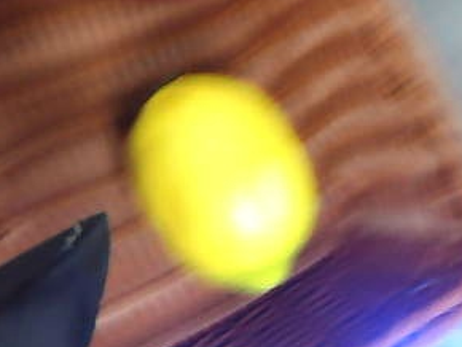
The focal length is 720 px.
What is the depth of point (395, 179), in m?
0.306
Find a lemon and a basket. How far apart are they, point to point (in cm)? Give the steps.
Lemon: pixel (222, 180), depth: about 23.1 cm
Basket: pixel (341, 105), depth: about 30.7 cm
Difference in the image plane: about 4.5 cm
Depth difference = 30.7 - 23.1 = 7.6 cm
Distance = sqrt(difference in the image plane^2 + depth difference^2) = sqrt(4.5^2 + 7.6^2) = 8.8 cm
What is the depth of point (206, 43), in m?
0.308
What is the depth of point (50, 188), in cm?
26.8
